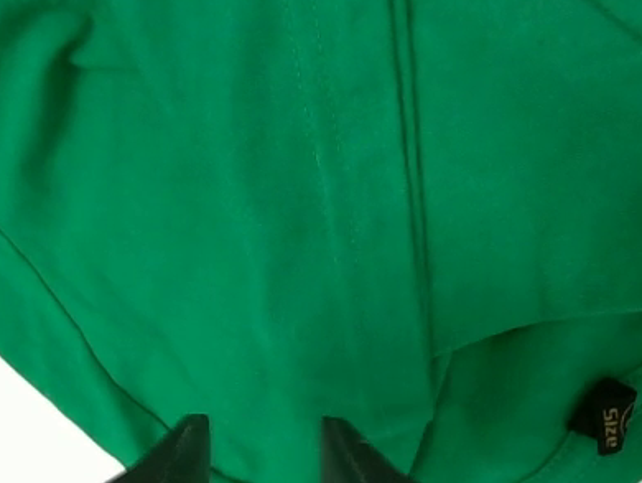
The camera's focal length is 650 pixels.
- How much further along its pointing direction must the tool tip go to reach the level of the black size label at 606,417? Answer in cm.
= 1.2
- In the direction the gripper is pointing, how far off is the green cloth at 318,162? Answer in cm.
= 6.1
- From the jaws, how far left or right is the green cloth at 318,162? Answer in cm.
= 1.4 right
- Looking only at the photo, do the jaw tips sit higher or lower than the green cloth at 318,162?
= lower
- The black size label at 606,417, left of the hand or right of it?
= right
